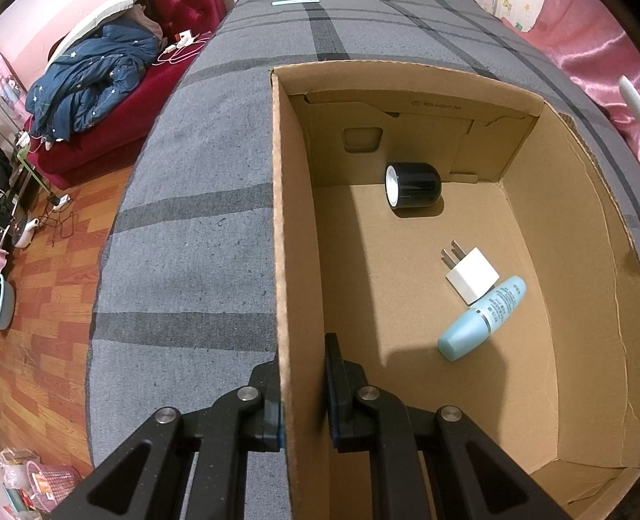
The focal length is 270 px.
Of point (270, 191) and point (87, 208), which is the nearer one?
point (270, 191)

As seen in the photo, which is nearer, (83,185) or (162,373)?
(162,373)

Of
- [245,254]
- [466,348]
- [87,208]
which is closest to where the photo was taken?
[466,348]

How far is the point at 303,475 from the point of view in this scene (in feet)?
0.19

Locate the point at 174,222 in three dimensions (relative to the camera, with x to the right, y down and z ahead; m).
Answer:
(-0.133, -0.036, 0.218)

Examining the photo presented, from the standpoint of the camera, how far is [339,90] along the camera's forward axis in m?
0.14

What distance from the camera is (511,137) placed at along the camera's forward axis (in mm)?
174

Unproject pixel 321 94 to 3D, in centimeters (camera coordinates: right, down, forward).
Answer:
(0.2, -10.4, 14.5)

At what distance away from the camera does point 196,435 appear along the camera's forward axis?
58 mm

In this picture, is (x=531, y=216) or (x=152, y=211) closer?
(x=531, y=216)

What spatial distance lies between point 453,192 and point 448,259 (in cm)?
7.4

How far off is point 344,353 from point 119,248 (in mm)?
235

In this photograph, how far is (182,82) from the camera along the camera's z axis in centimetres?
35.3

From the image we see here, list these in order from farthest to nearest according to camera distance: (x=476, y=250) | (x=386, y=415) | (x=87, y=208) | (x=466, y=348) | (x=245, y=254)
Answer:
(x=87, y=208) → (x=245, y=254) → (x=476, y=250) → (x=466, y=348) → (x=386, y=415)

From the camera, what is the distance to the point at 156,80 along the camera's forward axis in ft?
2.55

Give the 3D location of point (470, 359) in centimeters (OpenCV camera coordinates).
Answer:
(11.0, 7.0, 16.2)

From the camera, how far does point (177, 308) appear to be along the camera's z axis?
0.18 metres

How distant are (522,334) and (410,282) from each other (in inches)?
4.37

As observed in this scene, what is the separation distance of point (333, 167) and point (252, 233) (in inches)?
3.29

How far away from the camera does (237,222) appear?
0.699ft

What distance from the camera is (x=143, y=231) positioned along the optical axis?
21.8 centimetres

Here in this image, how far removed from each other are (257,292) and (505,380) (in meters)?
0.20

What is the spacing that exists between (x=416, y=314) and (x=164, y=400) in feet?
0.65
